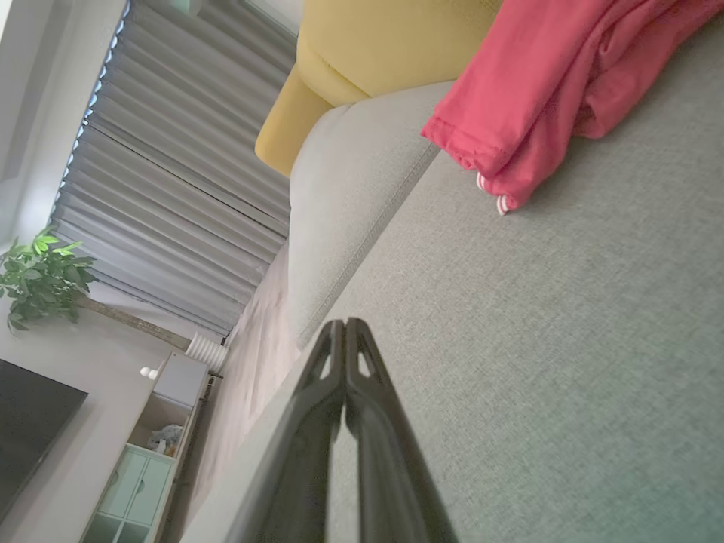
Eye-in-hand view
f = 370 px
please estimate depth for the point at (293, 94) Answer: That's 2.529 metres.
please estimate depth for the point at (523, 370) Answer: That's 0.174 metres.
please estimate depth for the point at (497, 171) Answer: That's 0.220 metres.
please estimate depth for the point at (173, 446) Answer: That's 2.396 metres.
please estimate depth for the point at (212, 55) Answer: That's 3.116 metres.
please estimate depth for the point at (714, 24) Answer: That's 0.184 metres.
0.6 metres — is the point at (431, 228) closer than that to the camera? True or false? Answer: true
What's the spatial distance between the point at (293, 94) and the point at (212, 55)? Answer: ~1.155 metres
